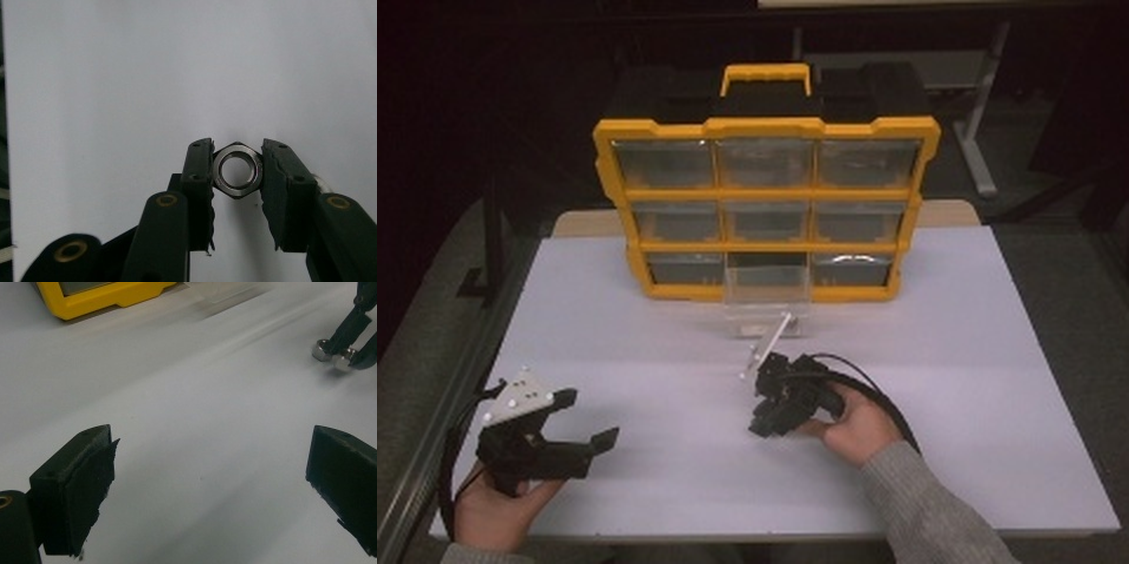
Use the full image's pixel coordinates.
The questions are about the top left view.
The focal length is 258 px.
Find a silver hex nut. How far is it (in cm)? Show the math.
Location: (237, 149)
Edges: (237, 143), (237, 198)
Apparent size = 198 − 143 = 55 px
Actual size ≈ 2.0 cm
Depth = focal length × actual size ÷ apparent size = 258 × 2.0 ÷ 55 = 9.4 cm
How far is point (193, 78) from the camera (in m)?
0.145
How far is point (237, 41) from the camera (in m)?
0.145
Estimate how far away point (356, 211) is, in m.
0.064
